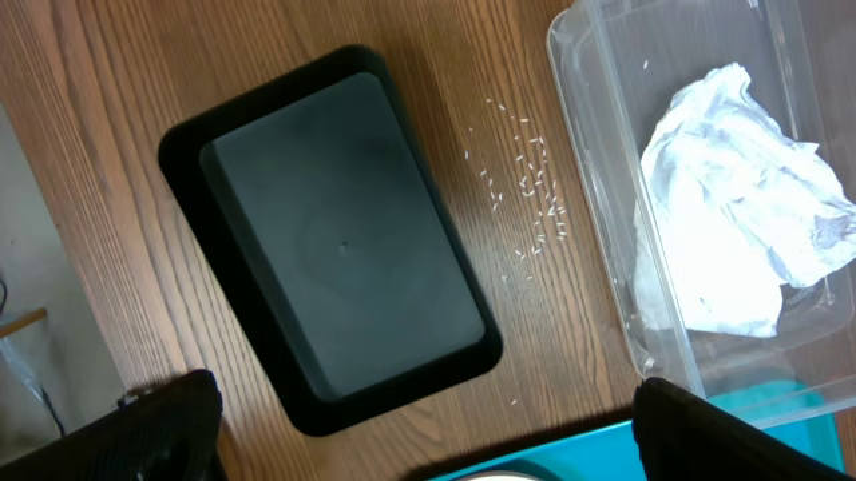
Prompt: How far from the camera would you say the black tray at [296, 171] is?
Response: About 14.3 inches from the camera.

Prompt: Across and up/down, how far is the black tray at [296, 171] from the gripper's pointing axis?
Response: It's 4.4 inches left and 1.4 inches down.

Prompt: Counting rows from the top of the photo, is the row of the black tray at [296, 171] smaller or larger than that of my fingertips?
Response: The row number is smaller for the black tray at [296, 171].

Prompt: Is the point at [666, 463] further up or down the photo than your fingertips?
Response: In the photo, the point at [666, 463] appears further down.

